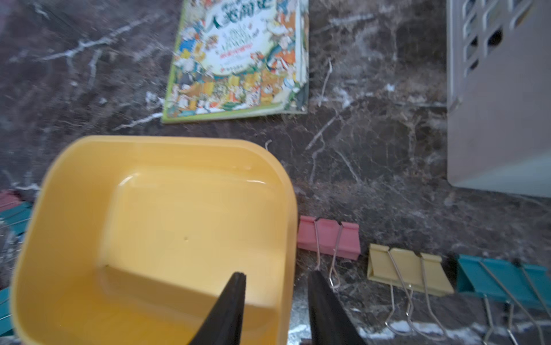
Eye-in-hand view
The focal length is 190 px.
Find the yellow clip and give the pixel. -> x=407, y=275
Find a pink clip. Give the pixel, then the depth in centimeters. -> x=328, y=239, 16.1 centimeters
